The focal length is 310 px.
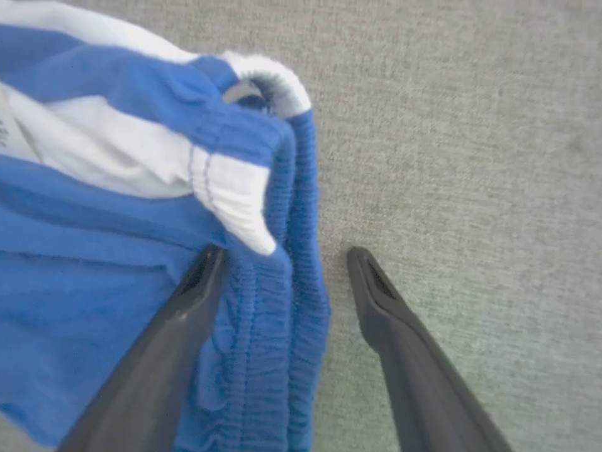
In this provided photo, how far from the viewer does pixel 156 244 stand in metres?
0.098

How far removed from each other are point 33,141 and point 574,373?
0.183 m

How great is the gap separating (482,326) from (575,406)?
0.126ft

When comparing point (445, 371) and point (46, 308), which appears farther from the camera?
point (46, 308)

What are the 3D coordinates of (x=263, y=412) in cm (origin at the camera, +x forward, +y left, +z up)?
(9.6, 1.2, -5.8)

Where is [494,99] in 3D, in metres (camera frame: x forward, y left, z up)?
(0.102, -0.061, 0.040)

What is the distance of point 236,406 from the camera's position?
9.7 centimetres

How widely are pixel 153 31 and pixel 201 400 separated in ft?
0.415

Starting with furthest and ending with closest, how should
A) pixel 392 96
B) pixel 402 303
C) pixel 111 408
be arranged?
pixel 392 96 → pixel 402 303 → pixel 111 408

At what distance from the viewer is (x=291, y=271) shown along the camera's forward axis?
3.71 inches

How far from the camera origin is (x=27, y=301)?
0.097 m

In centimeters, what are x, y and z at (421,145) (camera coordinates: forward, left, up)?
(10.1, -3.8, 2.5)

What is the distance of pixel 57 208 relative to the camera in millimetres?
97

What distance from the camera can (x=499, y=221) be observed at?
100mm

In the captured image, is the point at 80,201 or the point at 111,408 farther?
the point at 80,201

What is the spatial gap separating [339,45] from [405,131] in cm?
3.6

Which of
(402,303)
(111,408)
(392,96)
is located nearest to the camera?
(111,408)

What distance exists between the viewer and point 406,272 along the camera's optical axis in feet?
0.328

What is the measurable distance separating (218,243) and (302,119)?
0.046m

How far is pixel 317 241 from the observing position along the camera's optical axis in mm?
100

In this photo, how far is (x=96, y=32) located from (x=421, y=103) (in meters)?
0.108

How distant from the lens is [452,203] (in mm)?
100

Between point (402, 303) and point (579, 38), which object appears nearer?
point (402, 303)
